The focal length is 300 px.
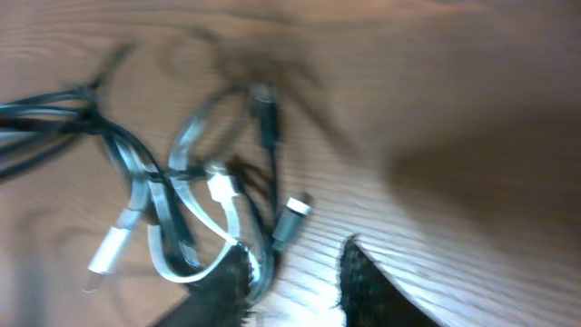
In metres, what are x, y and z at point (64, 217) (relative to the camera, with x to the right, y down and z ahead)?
(-0.248, 0.061, 0.323)

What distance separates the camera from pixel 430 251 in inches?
5.48

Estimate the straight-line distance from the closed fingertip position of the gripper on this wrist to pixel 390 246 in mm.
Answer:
76

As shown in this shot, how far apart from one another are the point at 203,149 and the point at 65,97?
0.801ft

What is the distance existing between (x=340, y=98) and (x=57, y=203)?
346 millimetres

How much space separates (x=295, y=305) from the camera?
0.565 ft

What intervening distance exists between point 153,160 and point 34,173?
245 mm

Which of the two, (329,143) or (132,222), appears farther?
(132,222)

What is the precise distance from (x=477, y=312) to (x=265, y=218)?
0.12 m

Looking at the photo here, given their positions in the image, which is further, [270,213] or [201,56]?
[201,56]

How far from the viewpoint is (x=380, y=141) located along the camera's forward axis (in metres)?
0.16

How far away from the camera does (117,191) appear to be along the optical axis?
0.28m

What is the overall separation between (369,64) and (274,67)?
0.209 ft

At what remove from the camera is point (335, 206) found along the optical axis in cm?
16.5

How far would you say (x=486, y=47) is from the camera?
0.14 meters

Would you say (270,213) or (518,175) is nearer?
(518,175)

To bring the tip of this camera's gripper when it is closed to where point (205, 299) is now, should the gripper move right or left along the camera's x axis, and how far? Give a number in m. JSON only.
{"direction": "left", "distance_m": 0.018}

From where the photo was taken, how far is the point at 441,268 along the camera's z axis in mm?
136

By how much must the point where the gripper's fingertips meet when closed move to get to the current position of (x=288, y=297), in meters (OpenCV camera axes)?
(0.000, 0.046, 0.080)

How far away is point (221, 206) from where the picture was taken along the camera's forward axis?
20.8cm

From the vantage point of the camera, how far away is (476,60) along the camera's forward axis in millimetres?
137

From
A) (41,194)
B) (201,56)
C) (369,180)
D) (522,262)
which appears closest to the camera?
(522,262)

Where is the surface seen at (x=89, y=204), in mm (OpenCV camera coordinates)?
(-202, 43, 298)

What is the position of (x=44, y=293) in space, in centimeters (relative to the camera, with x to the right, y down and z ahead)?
(-27.5, 14.9, 33.1)

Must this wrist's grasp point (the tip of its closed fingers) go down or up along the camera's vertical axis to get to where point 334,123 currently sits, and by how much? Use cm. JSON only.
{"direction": "up", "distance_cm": 5.7}

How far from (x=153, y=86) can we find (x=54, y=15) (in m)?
0.26

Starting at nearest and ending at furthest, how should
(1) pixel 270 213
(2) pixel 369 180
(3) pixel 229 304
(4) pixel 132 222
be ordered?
1. (3) pixel 229 304
2. (2) pixel 369 180
3. (1) pixel 270 213
4. (4) pixel 132 222
